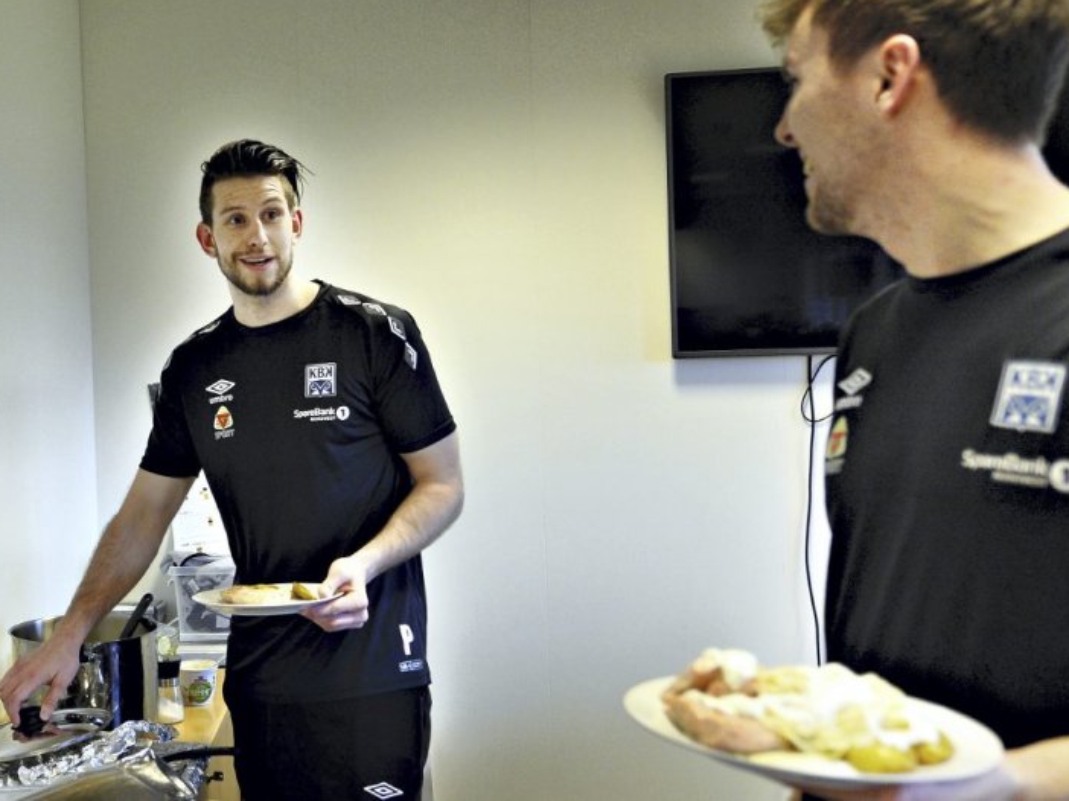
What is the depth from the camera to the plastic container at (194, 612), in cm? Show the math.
Edge pixels: (201, 556), (201, 642)
Real size across the view ≈ 22.3 cm
Size in the image = 642 - 556 = 86 px
Focal length ≈ 970 px
Distance from the camera = focal length · real size / size in the image = 970 · 22.3 / 86 = 251.5 cm
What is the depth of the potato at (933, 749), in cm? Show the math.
Edge pixels: (916, 758), (952, 744)
Real size across the view ≈ 3.1 cm
Size in the image = √((952 - 916)² + (758 - 744)²) = 39 px
Distance from the camera = focal length · real size / size in the image = 970 · 3.1 / 39 = 77.1 cm
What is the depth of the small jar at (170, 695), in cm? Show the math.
Edge pixels: (170, 658), (170, 724)
Real size across the view ≈ 14.5 cm
Size in the image = 724 - 658 = 66 px
Distance from the camera = focal length · real size / size in the image = 970 · 14.5 / 66 = 213.1 cm
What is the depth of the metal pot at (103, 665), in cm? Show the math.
Edge pixels: (12, 658), (158, 658)
Real size across the view ≈ 27.7 cm
Size in the image = 158 - 12 = 146 px
Distance from the camera = focal length · real size / size in the image = 970 · 27.7 / 146 = 184.0 cm
